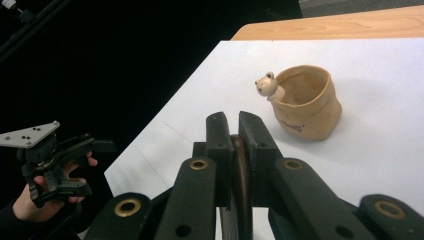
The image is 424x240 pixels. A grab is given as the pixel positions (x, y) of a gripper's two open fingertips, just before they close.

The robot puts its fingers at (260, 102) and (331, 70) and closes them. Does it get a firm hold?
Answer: Yes

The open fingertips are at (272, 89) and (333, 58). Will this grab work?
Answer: No

